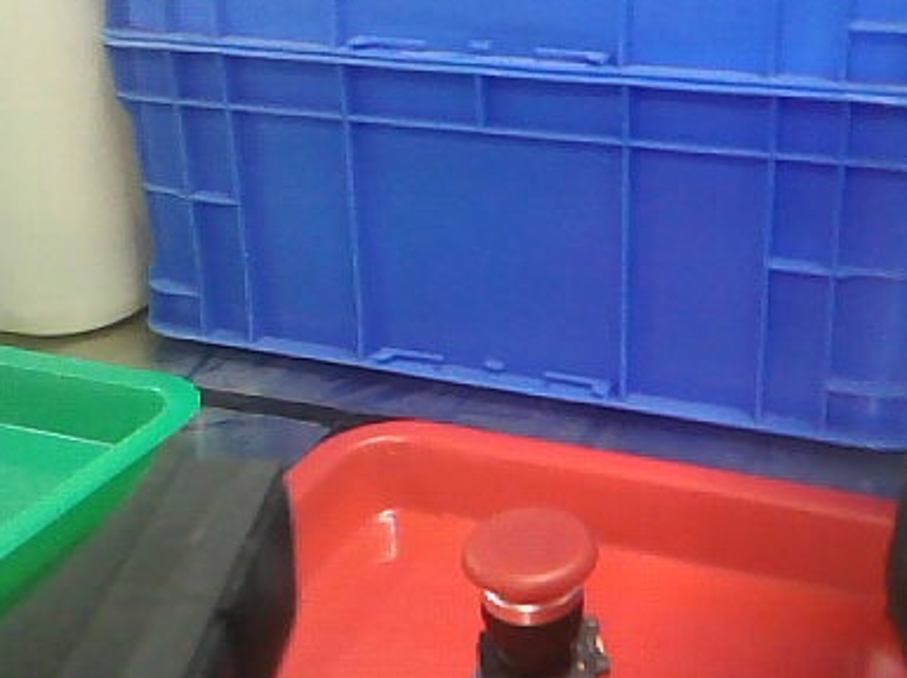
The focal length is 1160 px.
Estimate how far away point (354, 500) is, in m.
0.459
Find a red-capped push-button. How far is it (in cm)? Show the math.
Position in the image: (535, 655)
Endpoints: (479, 655), (603, 646)
Size in pixels = sqrt((603 - 479)**2 + (655 - 646)**2) = 124 px
Physical size ~ 3.6 cm
Distance = focal length * physical size / size in pixels = 1160 * 3.6 / 124 = 33.7 cm
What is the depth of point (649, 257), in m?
0.521
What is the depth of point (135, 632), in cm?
8.4
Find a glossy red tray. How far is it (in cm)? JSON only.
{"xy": [745, 514], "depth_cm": 42.9}
